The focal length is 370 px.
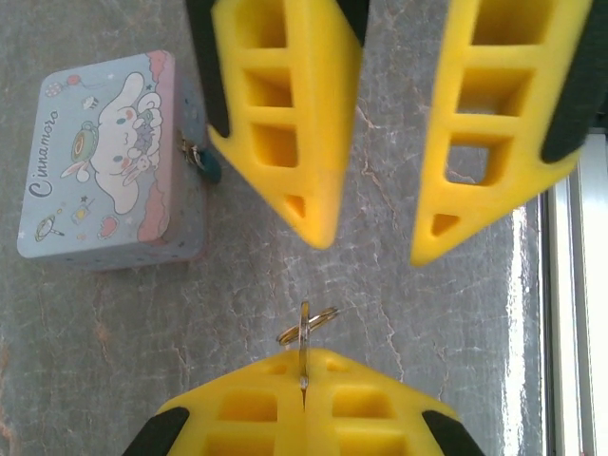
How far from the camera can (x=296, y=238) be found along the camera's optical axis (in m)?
0.33

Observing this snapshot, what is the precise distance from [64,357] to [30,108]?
29.4cm

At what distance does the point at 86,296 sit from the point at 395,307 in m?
0.28

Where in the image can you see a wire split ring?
(321, 316)

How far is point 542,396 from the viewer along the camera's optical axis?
0.26 m

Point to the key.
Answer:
(304, 337)

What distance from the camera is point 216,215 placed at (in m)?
0.35

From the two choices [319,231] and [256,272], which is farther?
[256,272]

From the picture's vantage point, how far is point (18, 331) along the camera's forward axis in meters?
0.35

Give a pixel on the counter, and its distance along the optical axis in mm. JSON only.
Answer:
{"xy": [142, 342], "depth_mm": 324}

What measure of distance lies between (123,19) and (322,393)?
1.723 ft

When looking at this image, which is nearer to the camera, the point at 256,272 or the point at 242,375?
the point at 242,375

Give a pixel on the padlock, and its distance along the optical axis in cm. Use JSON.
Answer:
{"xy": [193, 152], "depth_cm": 32.0}

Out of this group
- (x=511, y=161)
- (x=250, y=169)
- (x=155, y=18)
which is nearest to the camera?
(x=511, y=161)

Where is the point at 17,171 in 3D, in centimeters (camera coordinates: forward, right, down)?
(40.9, -31.1, -6.3)

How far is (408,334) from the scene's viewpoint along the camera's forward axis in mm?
288

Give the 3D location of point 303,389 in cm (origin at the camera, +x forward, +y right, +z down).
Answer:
(7.0, 0.1, 3.0)

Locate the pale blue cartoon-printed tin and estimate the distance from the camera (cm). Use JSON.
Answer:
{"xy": [100, 162], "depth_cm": 29.6}

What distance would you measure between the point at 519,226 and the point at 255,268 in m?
0.22

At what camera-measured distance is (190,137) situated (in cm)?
32.7

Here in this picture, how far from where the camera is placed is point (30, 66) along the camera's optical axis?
1.493 ft

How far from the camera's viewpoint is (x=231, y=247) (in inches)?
13.24
